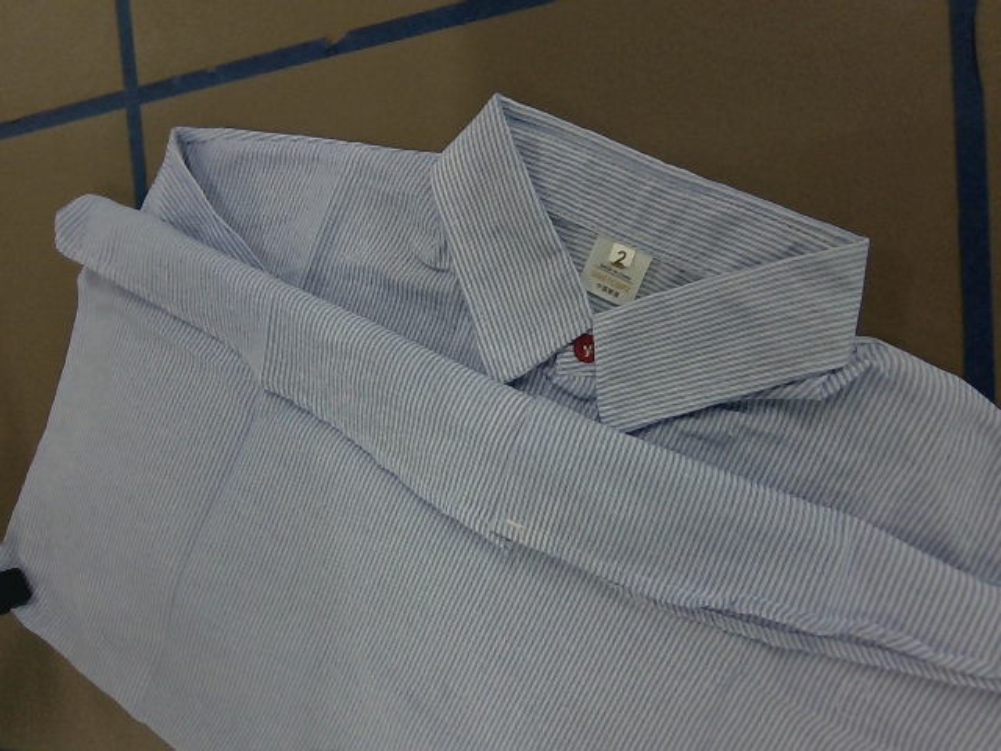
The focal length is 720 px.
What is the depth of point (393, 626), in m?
0.342
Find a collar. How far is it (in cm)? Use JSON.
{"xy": [759, 313], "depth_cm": 27.6}
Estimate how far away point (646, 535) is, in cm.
28.6
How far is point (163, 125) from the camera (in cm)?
37.6
